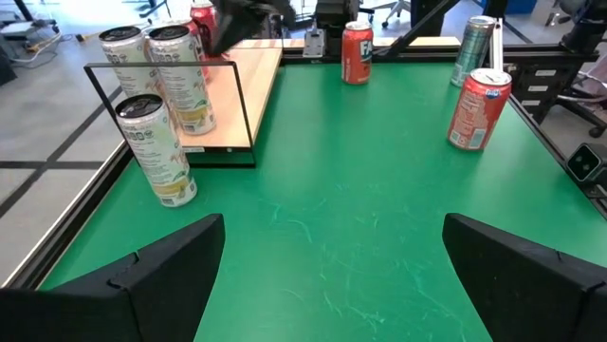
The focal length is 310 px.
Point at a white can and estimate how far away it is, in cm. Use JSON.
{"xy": [142, 112], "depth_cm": 35.3}
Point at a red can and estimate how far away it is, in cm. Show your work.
Position in the image: (487, 84)
Edge pixels: (466, 150), (493, 69)
Span in the image = sqrt((493 - 466)^2 + (150 - 69)^2) = 85 px
Actual span: about 12.8 cm
Depth = focal length * actual span / span in the image = 310 * 12.8 / 85 = 46.7 cm
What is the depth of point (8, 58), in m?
2.387
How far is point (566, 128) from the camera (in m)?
1.888
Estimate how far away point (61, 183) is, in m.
1.489
